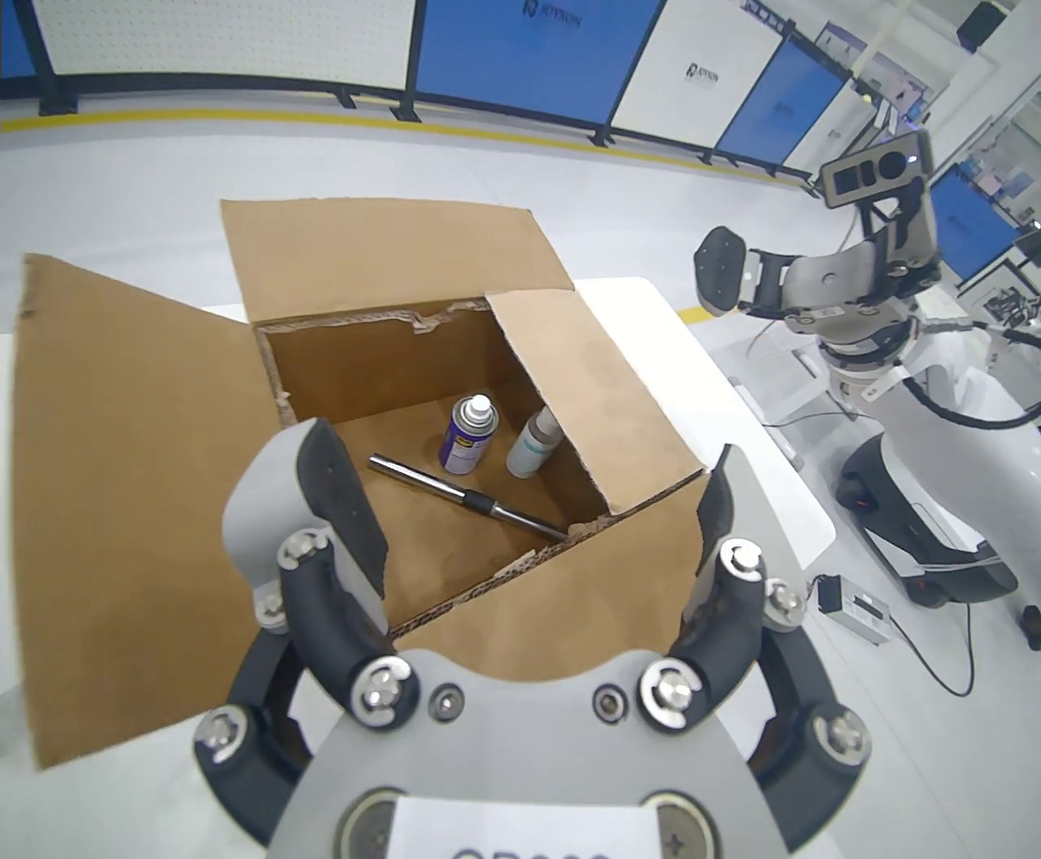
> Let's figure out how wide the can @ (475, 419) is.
About 39 mm
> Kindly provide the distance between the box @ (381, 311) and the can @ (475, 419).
About 121 mm
